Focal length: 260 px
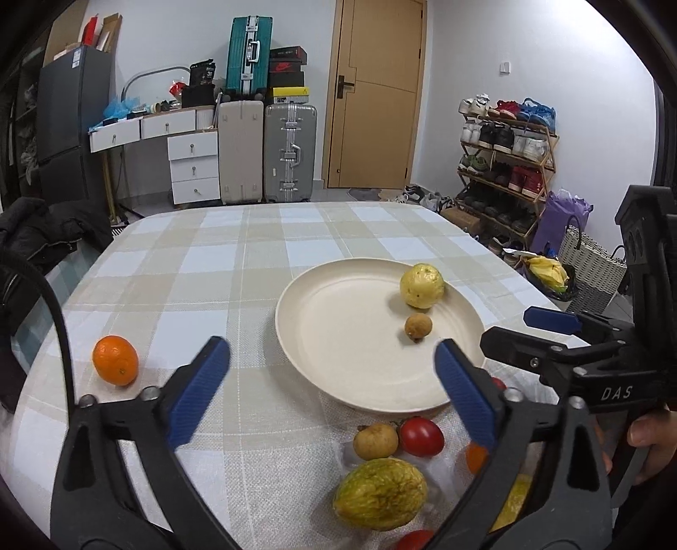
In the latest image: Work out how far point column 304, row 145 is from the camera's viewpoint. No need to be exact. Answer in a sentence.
The distance from the camera to point column 304, row 145 comes out to 74 inches.
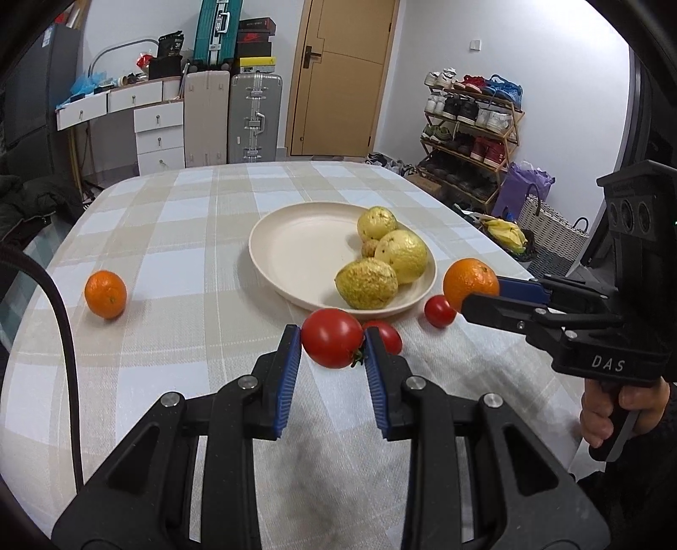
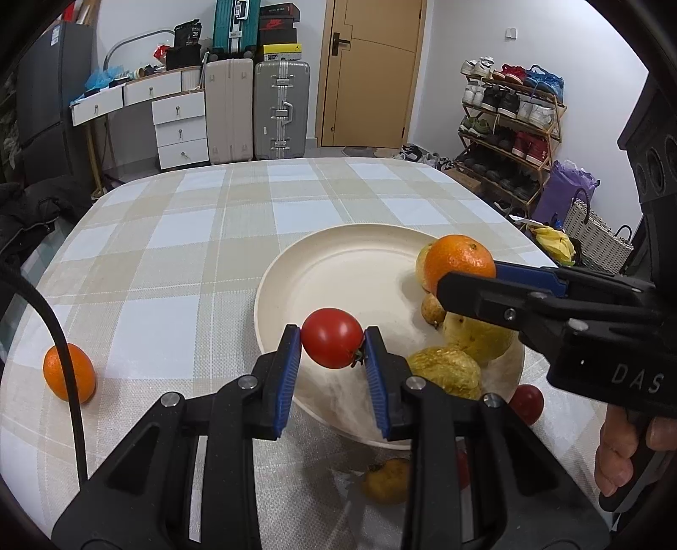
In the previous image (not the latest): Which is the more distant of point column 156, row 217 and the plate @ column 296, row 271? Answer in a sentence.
Between point column 156, row 217 and the plate @ column 296, row 271, the greater distance from the camera belongs to point column 156, row 217.
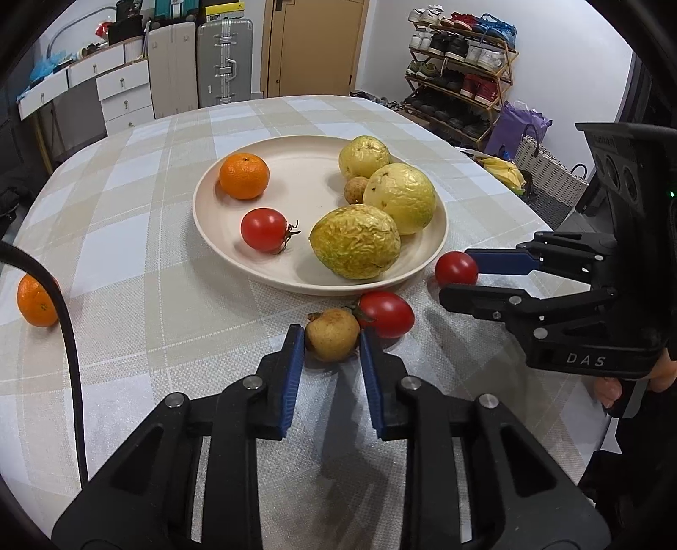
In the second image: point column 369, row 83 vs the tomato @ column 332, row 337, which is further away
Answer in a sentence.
Comparing how far point column 369, row 83 and the tomato @ column 332, row 337 are from the camera, the farther is point column 369, row 83.
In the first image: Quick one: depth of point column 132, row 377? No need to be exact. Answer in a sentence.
From the lens, point column 132, row 377 is about 6 inches away.
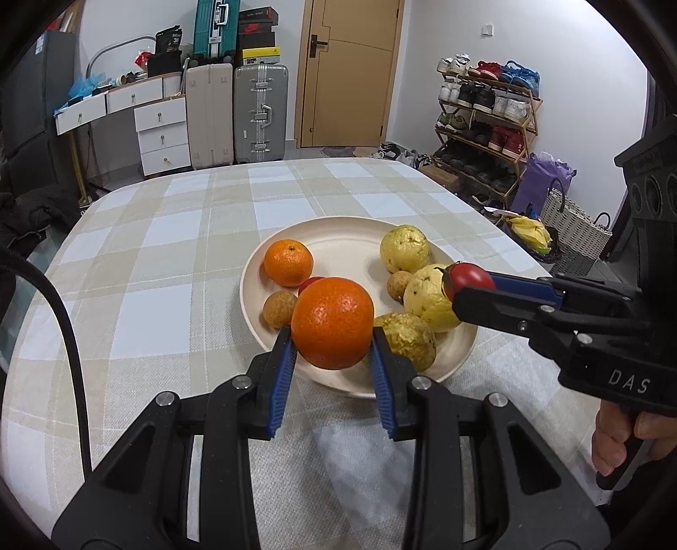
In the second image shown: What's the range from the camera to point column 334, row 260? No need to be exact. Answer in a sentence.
From where the picture was taken, point column 334, row 260 is about 12 inches away.
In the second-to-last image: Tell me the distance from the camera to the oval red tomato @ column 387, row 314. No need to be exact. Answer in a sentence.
Looking through the camera, the oval red tomato @ column 387, row 314 is about 5 inches away.
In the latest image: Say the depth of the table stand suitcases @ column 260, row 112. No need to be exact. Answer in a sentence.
In camera coordinates, the table stand suitcases @ column 260, row 112 have a depth of 65 inches.
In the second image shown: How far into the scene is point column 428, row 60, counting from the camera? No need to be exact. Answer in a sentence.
By my estimate, point column 428, row 60 is 82 inches from the camera.
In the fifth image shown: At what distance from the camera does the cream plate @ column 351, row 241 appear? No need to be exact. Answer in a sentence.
The camera depth at the cream plate @ column 351, row 241 is 12 inches.
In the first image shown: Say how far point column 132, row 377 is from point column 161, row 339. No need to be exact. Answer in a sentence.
From point column 132, row 377 to point column 161, row 339 it is 2 inches.
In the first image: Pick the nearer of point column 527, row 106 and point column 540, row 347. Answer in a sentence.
Between point column 527, row 106 and point column 540, row 347, the lens is nearest to point column 540, row 347.
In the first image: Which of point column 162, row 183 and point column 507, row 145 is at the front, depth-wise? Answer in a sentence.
For point column 162, row 183 versus point column 507, row 145, closer to the camera is point column 507, row 145.
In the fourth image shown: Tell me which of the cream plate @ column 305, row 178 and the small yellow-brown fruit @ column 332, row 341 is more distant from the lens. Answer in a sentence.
Between the cream plate @ column 305, row 178 and the small yellow-brown fruit @ column 332, row 341, the greater distance from the camera belongs to the cream plate.
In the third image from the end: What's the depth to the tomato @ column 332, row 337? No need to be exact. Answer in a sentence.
The distance between the lens and the tomato @ column 332, row 337 is 4 inches.
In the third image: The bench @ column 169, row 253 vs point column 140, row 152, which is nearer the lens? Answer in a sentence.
From the camera's viewpoint, the closer of the bench @ column 169, row 253 and point column 140, row 152 is the bench @ column 169, row 253.
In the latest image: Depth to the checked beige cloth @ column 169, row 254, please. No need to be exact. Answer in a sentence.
From where the picture was taken, the checked beige cloth @ column 169, row 254 is about 10 inches away.
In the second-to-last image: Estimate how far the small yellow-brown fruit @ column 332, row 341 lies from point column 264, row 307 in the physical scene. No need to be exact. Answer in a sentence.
The estimated distance from the small yellow-brown fruit @ column 332, row 341 to point column 264, row 307 is 2 inches.
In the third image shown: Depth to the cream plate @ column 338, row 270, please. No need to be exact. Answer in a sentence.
The camera is separated from the cream plate @ column 338, row 270 by 9 inches.
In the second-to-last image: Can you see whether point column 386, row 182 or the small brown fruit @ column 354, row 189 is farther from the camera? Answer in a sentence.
Of point column 386, row 182 and the small brown fruit @ column 354, row 189, the one sitting further away is the small brown fruit @ column 354, row 189.
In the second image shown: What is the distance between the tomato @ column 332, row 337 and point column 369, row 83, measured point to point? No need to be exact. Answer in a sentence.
Measured point to point, the tomato @ column 332, row 337 and point column 369, row 83 are 136 inches apart.
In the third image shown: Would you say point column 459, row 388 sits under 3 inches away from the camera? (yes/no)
no
